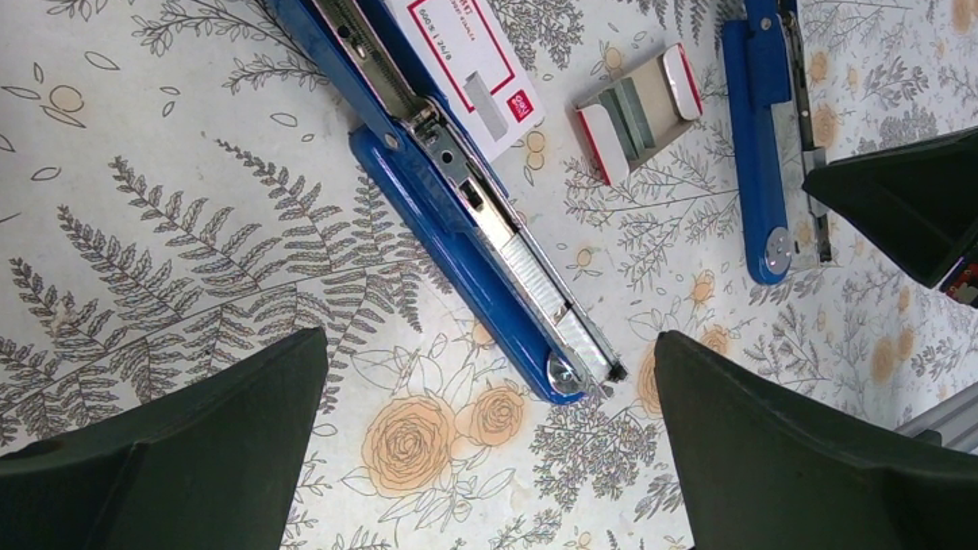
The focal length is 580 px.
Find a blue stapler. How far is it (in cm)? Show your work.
Position in the image: (415, 152)
Opposite edges: (378, 186), (463, 130)
Apparent size = √((463 − 378)² + (186 − 130)²) = 102 px
Real size ≈ 3.6 cm
Distance from the camera = focal length × real size ÷ apparent size = 580 × 3.6 ÷ 102 = 20.5 cm
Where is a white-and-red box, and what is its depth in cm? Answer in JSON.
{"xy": [443, 11], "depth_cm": 20.6}
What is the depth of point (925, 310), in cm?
49.3
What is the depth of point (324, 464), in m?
0.209
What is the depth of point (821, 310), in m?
0.396
